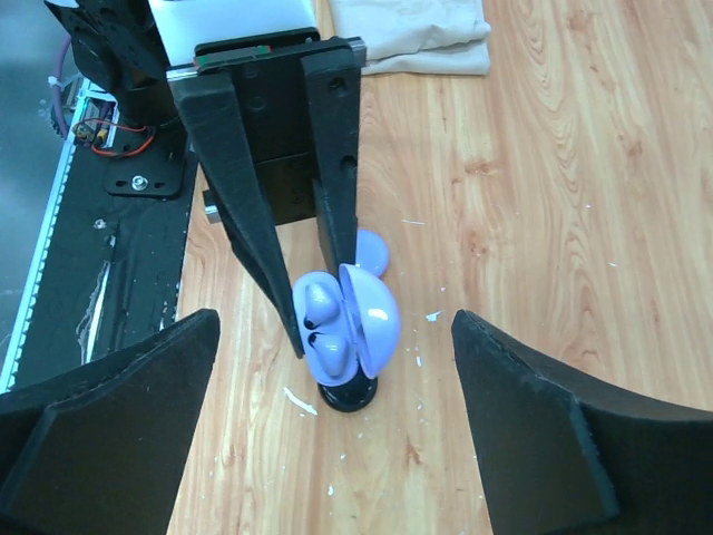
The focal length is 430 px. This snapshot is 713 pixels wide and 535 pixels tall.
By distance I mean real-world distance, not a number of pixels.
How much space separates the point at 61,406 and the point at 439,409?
33.1cm

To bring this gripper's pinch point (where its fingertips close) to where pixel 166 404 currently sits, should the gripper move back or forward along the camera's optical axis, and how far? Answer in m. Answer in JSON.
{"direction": "back", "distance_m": 0.039}

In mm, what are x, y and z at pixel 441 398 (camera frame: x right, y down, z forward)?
(75, 113, 367)

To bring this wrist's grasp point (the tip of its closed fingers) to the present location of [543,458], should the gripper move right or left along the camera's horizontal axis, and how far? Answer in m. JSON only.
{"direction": "right", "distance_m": 0.043}

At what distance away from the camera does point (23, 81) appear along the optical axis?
43.7 centimetres

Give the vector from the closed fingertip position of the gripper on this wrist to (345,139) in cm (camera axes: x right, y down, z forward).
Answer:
(0.3, -7.1, 2.9)

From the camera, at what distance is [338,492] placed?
33.6 cm

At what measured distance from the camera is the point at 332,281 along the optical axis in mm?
185

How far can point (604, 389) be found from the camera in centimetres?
8.2

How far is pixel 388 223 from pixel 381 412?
0.569ft

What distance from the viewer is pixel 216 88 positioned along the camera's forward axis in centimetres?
15.3

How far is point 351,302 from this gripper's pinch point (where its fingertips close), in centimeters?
2.9

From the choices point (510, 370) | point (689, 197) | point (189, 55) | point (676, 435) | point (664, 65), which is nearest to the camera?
point (676, 435)

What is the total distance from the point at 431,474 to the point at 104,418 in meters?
0.32

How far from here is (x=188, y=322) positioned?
129 mm

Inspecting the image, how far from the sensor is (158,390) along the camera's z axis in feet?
0.35

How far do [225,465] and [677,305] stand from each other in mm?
436

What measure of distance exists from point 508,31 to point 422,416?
455mm

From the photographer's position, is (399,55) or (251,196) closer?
(251,196)

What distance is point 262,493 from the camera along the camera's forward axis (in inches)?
13.06

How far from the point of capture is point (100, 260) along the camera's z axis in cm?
38.0

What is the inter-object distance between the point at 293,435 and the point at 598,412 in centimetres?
31.7

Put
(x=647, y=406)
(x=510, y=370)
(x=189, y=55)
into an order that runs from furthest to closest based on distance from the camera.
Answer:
1. (x=189, y=55)
2. (x=510, y=370)
3. (x=647, y=406)

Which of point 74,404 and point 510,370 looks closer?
point 74,404

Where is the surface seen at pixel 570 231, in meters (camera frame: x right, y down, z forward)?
(0.218, -0.033, 0.431)

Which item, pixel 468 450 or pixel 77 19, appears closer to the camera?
pixel 77 19

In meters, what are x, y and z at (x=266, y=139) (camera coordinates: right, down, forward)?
(-0.038, -0.055, 0.191)
